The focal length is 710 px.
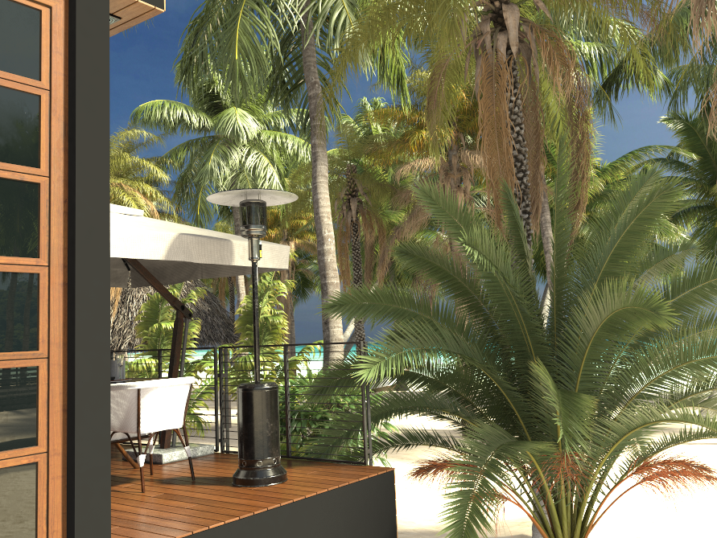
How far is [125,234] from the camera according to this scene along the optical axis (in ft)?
16.8

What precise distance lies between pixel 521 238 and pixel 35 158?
18.1ft

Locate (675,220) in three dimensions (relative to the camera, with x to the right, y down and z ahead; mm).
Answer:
(12815, -1952, 28469)

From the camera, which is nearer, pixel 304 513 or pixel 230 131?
pixel 304 513

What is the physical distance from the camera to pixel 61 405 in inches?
140

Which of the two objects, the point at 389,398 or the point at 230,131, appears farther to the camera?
the point at 230,131

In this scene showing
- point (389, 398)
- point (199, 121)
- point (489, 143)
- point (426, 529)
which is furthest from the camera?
point (199, 121)

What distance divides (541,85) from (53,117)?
9328mm

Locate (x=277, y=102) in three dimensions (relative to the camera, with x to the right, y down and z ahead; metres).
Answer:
(-1.89, -3.88, 16.56)

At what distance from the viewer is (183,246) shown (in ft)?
18.1

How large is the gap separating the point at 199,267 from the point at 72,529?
3.95 meters

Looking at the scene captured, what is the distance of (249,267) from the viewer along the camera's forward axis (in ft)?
22.3

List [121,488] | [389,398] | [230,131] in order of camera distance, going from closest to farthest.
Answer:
[121,488], [389,398], [230,131]

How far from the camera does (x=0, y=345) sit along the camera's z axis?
133 inches

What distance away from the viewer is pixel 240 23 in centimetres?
1348

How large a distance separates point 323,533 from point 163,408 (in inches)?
58.8

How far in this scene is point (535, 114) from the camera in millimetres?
10629

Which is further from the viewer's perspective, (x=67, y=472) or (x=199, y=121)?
(x=199, y=121)

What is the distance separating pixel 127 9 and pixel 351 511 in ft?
11.9

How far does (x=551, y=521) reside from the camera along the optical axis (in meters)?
7.29

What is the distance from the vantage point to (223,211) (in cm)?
3334

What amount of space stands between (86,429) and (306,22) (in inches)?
506

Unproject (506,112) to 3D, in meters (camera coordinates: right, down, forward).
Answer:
(1.88, -1.99, 8.98)
